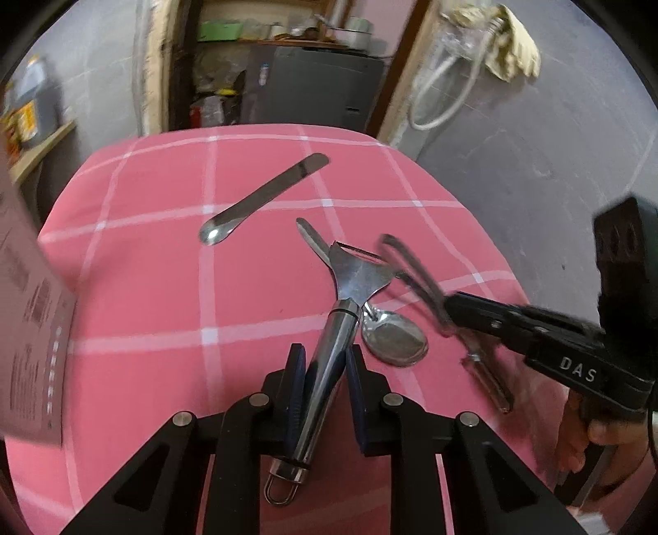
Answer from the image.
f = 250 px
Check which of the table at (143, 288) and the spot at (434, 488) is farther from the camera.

the table at (143, 288)

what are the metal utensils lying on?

a pink checked tablecloth

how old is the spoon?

Can't tell the spoon's age from a photo.

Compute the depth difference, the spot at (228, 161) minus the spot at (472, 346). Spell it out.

fifty-nine millimetres

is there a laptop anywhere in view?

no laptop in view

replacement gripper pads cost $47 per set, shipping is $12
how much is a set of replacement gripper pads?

A set of replacement gripper pads is $47.

